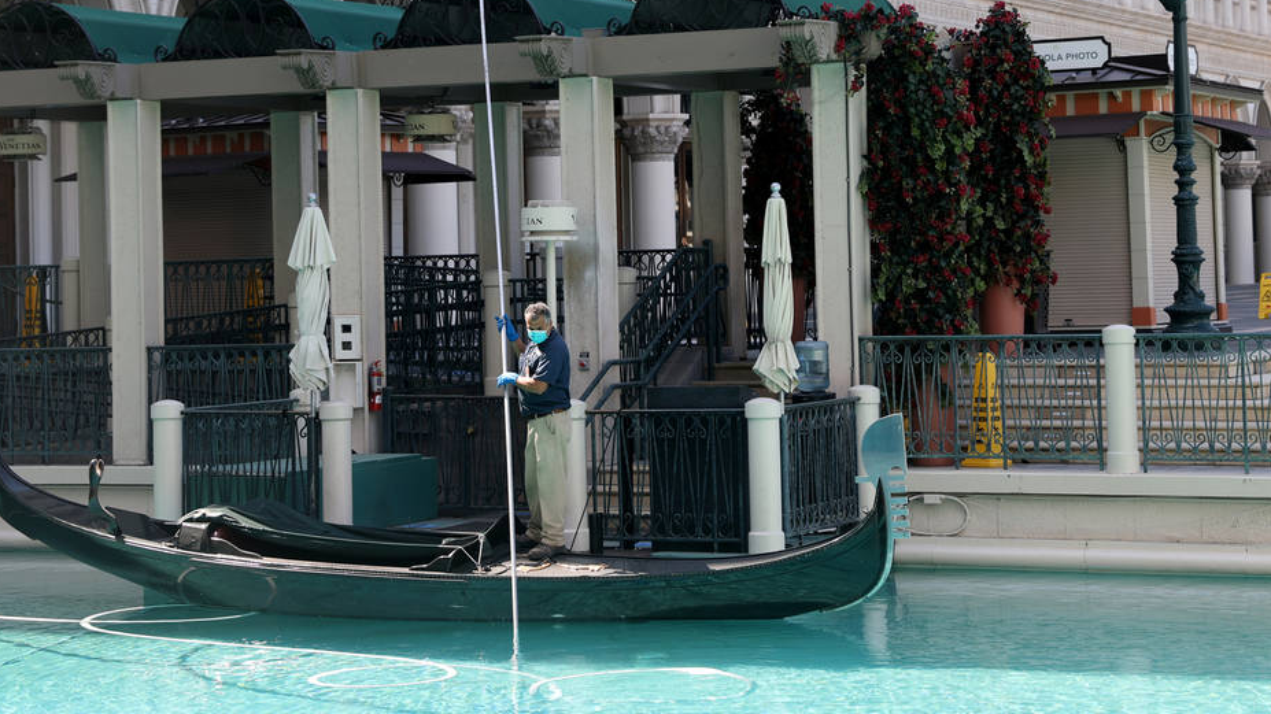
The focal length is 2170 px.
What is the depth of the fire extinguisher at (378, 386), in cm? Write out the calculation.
Opposite edges: (376, 360), (376, 412)
True size ≈ 33.2 cm
Apparent size = 412 - 360 = 52 px
Depth = focal length * true size / apparent size = 2170 * 33.2 / 52 = 1385.5 cm
